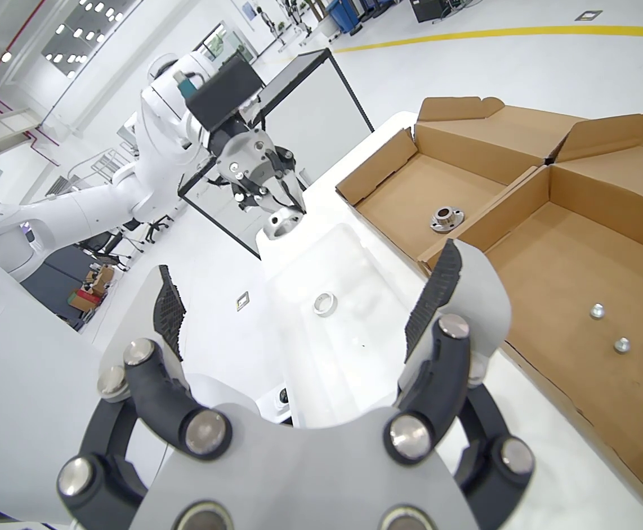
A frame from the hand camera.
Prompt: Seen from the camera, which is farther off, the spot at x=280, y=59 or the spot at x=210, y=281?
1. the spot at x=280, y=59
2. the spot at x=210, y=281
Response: 1. the spot at x=280, y=59

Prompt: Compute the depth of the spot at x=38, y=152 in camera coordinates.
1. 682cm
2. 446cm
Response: 2. 446cm

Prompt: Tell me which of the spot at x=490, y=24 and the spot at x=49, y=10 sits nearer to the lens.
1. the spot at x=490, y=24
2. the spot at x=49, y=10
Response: 1. the spot at x=490, y=24

